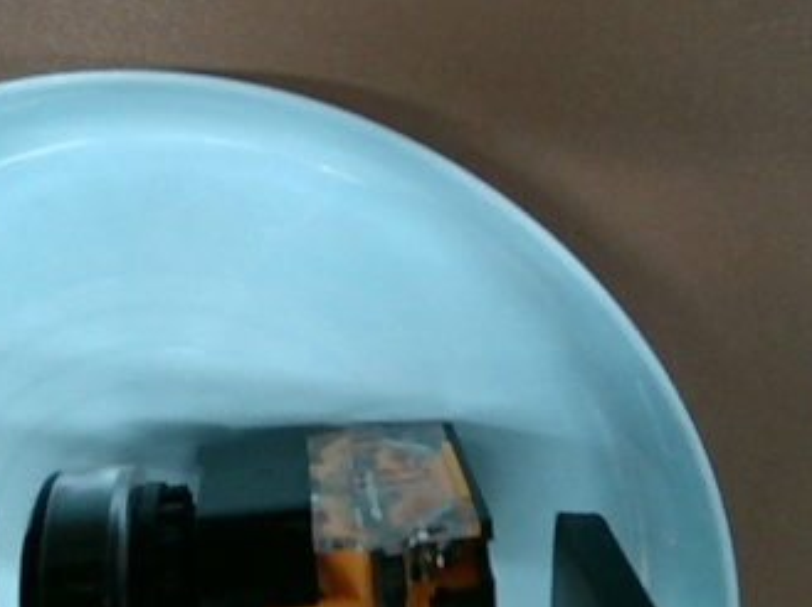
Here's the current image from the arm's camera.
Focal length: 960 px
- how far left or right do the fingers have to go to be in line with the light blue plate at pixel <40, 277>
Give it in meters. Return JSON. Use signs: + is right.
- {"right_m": -0.038}
